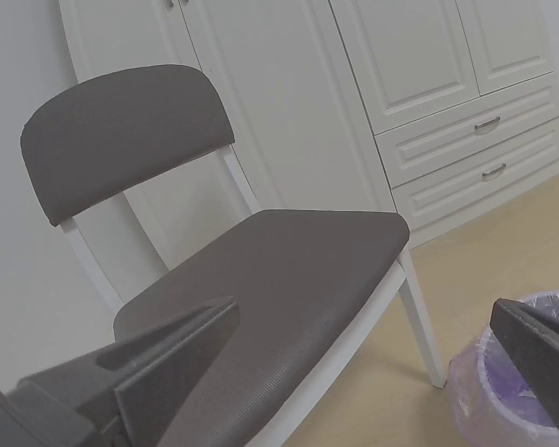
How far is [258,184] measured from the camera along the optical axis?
84.5 cm

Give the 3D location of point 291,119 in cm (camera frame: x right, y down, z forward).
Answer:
(2.4, -28.8, 75.7)

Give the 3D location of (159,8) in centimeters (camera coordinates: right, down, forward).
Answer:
(-37.9, -56.5, 64.1)

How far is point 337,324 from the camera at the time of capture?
0.853 feet

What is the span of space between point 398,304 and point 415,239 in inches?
10.93

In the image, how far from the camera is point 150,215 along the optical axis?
89.6 cm

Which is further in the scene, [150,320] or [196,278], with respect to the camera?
[196,278]

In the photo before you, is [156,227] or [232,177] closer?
[232,177]

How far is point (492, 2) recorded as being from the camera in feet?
1.741

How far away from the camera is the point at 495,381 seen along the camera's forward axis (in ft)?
0.983

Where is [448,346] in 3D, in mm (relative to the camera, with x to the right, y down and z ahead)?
(376, 313, 571)

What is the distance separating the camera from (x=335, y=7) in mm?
610

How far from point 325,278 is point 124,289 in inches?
38.29

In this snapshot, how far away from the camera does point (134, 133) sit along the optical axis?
479 millimetres

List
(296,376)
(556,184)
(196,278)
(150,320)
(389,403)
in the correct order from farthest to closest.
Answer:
(556,184), (389,403), (196,278), (150,320), (296,376)

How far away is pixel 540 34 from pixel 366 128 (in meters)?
0.775

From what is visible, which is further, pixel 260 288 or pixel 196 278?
pixel 196 278

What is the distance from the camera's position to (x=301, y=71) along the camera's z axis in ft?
2.287

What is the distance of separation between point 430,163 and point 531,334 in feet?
2.818

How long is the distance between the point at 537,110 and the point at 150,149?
118.9 centimetres

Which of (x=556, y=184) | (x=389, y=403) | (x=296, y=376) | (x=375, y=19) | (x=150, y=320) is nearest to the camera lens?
(x=296, y=376)

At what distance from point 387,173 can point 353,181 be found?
11.1 centimetres

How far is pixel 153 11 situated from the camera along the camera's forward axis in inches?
25.32
